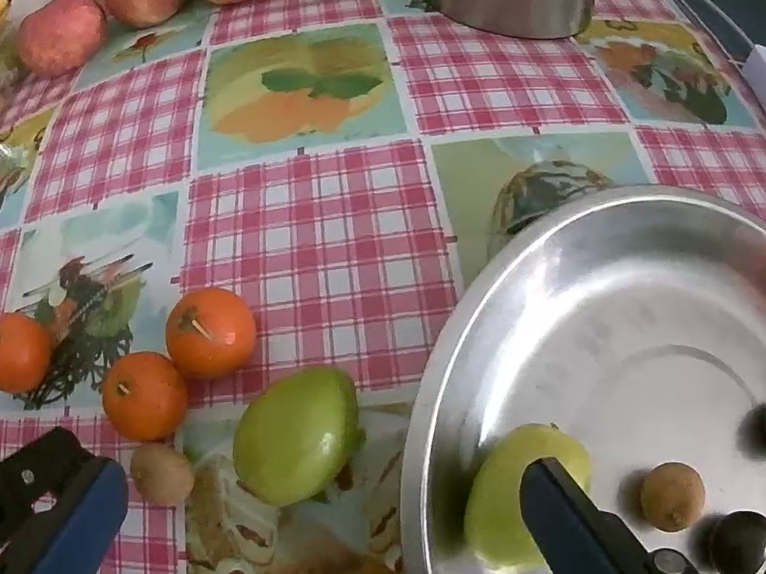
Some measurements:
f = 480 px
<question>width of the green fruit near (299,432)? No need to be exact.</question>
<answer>5 centimetres, roughly.</answer>
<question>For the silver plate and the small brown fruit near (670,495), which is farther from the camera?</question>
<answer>The silver plate is the more distant one.</answer>
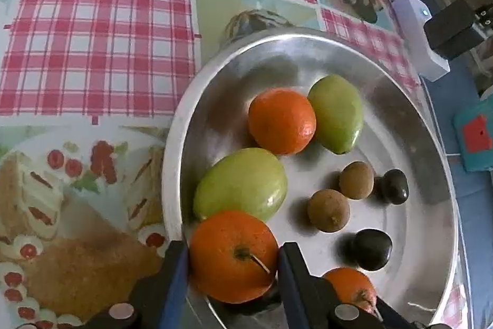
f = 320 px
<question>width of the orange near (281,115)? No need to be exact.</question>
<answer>4 centimetres, roughly.</answer>
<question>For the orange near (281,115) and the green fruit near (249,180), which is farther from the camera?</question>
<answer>The orange is the more distant one.</answer>
